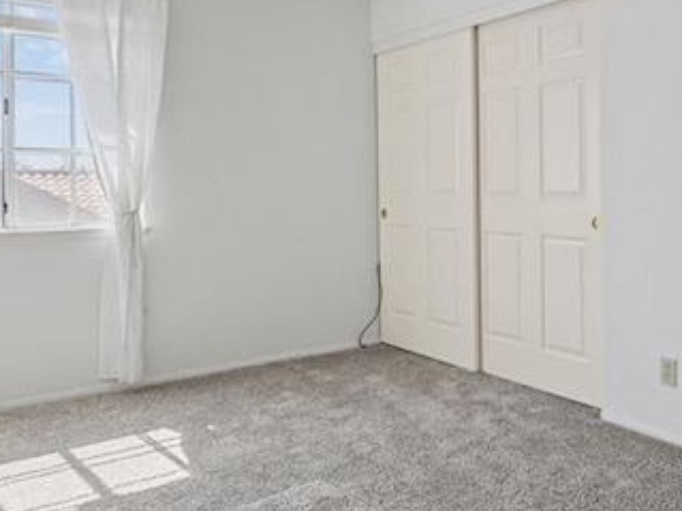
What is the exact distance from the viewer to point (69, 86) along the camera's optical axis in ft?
12.0

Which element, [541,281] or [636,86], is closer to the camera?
[636,86]

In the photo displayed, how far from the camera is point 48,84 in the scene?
3.60m

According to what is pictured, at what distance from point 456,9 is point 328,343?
2.19 metres

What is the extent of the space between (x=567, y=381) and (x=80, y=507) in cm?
224

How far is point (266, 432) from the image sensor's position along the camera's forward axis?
10.5 feet

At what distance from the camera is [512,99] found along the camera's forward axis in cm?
372

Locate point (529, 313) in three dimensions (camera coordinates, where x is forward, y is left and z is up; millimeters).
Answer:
(3760, -993, -297)

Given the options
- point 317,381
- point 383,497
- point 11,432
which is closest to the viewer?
point 383,497

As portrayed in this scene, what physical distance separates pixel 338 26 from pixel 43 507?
3.18 m

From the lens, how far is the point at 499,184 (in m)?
3.88

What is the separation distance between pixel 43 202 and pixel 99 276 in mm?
466

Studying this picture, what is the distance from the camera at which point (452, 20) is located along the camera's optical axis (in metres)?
3.97

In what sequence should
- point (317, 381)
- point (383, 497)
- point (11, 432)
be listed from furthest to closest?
point (317, 381) > point (11, 432) > point (383, 497)

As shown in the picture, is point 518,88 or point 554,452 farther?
point 518,88

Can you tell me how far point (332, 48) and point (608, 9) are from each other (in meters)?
1.92

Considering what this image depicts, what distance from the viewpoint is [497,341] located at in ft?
13.1

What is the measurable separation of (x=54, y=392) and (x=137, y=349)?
43 cm

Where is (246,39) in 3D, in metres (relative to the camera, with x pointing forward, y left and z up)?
(4.15, 0.55, 1.27)

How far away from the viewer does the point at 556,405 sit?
3448mm

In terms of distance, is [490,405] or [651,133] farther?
[490,405]

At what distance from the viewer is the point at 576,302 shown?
3.48 m

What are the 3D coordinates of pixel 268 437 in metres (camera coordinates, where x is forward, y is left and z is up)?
(3.15, 0.30, -0.76)
